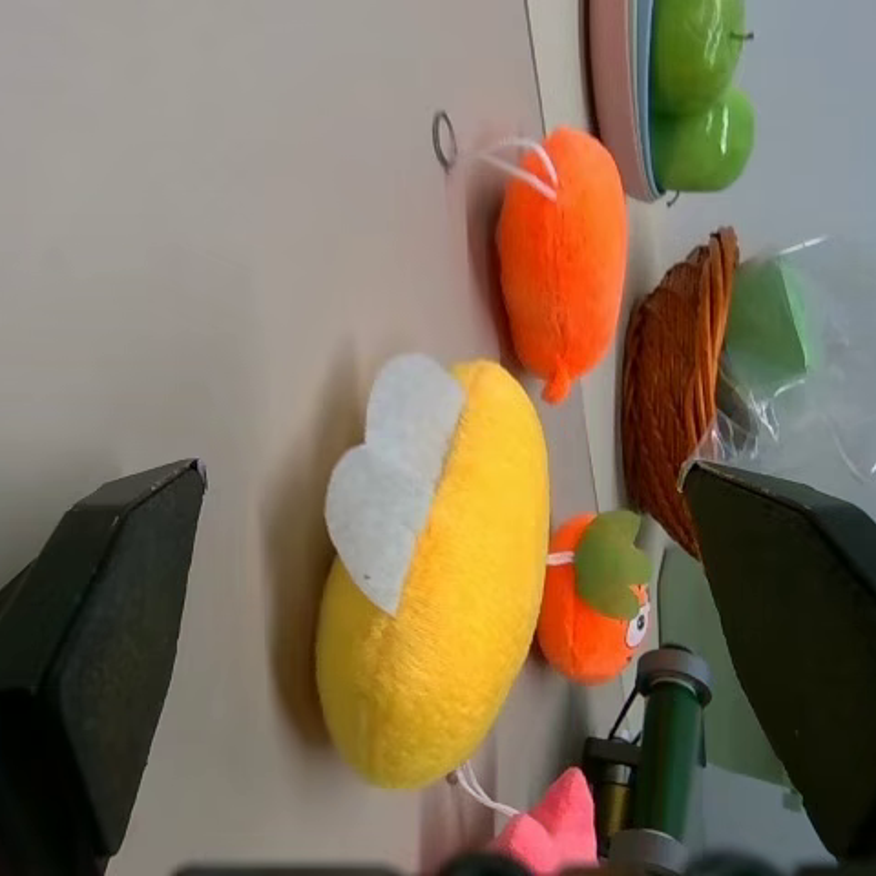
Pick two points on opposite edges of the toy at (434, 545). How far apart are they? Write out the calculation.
True span: about 8.8 cm
Edges: (418, 786), (446, 371)
Span in the image = sqrt((446 - 418)^2 + (786 - 371)^2) = 416 px
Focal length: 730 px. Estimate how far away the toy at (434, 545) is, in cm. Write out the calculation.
Depth = focal length * true span / span in the image = 730 * 8.8 / 416 = 15.4 cm
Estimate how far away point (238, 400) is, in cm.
12.6
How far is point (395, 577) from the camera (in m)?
0.138
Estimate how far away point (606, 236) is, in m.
0.235
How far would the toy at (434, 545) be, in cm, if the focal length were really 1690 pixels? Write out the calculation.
Depth = focal length * true span / span in the image = 1690 * 8.8 / 416 = 35.8 cm
